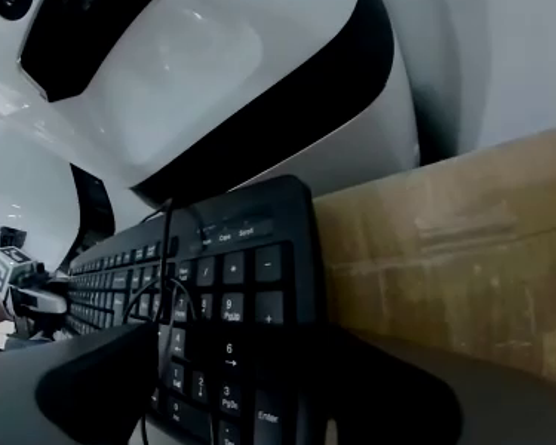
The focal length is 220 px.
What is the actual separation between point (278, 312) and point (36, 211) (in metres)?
0.674

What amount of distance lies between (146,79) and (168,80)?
2.3cm

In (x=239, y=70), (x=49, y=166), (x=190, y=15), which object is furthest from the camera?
(x=49, y=166)

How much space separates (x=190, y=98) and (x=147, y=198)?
195 millimetres

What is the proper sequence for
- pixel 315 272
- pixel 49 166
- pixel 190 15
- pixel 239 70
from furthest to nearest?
pixel 49 166 → pixel 239 70 → pixel 190 15 → pixel 315 272

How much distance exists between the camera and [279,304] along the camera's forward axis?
0.315 ft

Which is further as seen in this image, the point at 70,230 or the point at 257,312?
the point at 70,230

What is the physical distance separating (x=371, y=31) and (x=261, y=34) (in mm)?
130

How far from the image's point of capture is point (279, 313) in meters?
0.095

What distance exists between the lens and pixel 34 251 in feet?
1.359

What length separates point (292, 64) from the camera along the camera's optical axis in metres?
0.203

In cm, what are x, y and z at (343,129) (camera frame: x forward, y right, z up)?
(28.7, 8.9, 12.2)

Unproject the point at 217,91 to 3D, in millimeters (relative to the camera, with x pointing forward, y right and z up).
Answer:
(204, -59, 135)

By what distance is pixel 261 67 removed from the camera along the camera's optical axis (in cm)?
19.5

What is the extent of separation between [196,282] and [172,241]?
0.033 m

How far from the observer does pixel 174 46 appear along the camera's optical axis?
158mm

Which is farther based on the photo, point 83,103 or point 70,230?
point 70,230

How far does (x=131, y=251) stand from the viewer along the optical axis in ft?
0.475

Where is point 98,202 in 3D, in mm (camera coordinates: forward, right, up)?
(485, -478, 55)

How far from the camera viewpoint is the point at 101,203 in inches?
19.34

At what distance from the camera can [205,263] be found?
0.115 meters

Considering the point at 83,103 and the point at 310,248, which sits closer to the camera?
the point at 310,248

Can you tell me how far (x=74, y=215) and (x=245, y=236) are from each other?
61.3 cm
